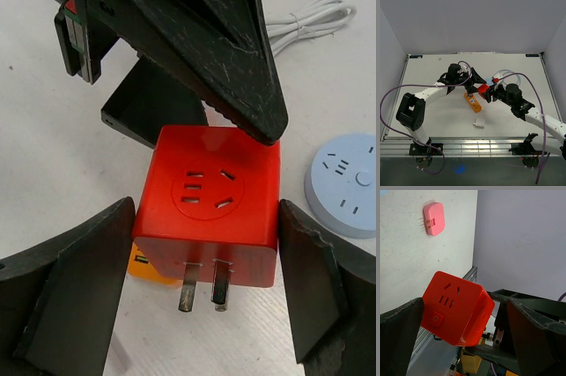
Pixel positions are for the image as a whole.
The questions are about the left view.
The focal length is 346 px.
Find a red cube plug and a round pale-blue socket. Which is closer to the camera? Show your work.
Red cube plug: at (208, 195), depth ≈ 14.0 cm
Round pale-blue socket: at (363, 182), depth ≈ 32.2 cm
Comparison: 14.0 < 32.2
Closer: red cube plug
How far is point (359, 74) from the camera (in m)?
0.413
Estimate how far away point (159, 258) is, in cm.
15.2
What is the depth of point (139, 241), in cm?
13.8
